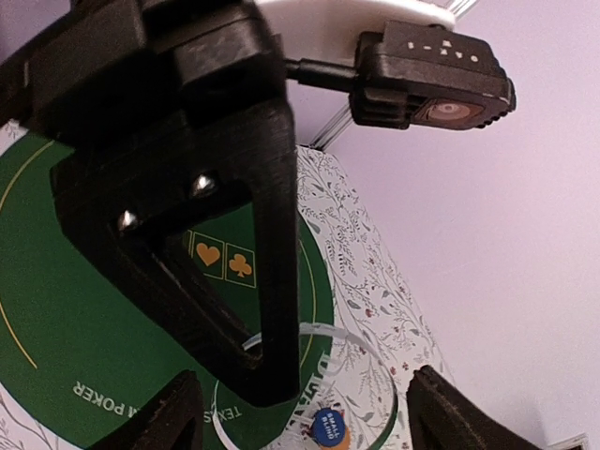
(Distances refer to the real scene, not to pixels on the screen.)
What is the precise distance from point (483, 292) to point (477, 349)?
11.5 cm

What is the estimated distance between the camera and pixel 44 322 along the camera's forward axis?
209 mm

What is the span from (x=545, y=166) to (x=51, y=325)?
0.72 metres

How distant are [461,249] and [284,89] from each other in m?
0.60

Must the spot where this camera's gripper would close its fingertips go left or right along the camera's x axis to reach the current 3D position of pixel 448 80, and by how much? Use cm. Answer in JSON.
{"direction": "right", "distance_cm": 3.8}

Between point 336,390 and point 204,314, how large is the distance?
35.8 cm

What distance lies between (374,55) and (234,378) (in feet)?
0.31

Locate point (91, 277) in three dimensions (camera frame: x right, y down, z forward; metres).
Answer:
(-0.206, 0.053, 0.264)

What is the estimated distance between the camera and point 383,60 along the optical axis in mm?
75

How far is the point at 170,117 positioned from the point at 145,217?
0.02 meters

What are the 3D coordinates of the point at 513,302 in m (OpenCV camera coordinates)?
(0.388, 0.145, 0.485)

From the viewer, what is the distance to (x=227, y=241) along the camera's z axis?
16.03 inches

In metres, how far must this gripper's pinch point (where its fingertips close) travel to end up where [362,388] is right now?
0.37

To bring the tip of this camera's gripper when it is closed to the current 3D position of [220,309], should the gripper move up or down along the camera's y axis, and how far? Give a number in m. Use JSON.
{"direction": "up", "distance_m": 0.025}

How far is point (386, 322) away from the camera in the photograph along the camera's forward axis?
0.53 metres

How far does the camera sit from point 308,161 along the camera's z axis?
26.70 inches

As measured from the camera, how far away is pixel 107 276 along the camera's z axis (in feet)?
0.23

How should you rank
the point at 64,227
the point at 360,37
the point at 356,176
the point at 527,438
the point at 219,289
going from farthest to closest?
the point at 356,176 → the point at 527,438 → the point at 219,289 → the point at 360,37 → the point at 64,227

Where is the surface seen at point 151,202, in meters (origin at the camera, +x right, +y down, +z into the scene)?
(-0.034, -0.005, 0.067)

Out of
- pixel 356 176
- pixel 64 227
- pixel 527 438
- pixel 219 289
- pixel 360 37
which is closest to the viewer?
pixel 64 227

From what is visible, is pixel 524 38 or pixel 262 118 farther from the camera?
pixel 524 38

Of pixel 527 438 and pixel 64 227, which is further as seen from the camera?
pixel 527 438

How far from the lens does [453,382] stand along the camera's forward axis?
0.55 metres

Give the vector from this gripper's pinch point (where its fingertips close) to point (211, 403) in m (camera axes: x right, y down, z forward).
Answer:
(-0.089, 0.123, 0.176)

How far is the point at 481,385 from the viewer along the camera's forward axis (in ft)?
1.67

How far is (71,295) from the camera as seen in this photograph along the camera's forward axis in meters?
0.24

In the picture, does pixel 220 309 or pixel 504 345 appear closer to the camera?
pixel 220 309
